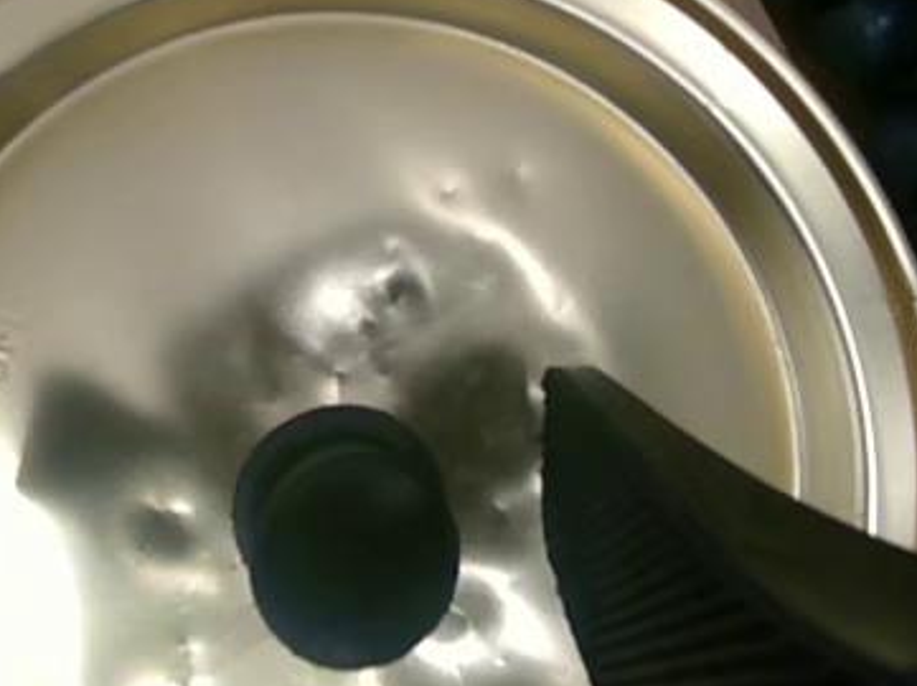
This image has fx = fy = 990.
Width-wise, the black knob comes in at 0.02 metres.
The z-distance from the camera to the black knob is 0.11 metres.
